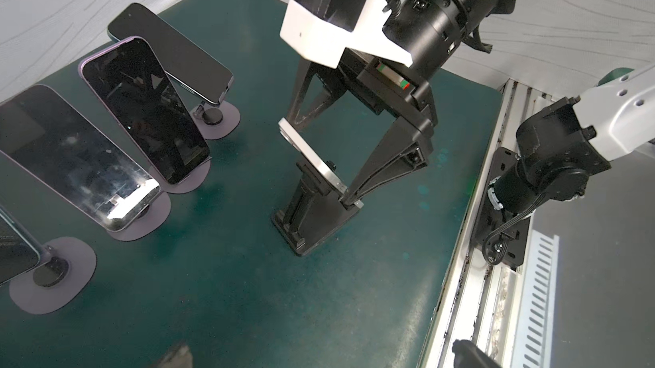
Question: Which half of the photo should I crop off to keep the round grey stand at pixel column 151, row 220, left or right?
Answer: right

Question: Does dragging the black folding phone stand at pixel column 218, row 120 leftward take it away from the middle of the image?
Answer: yes

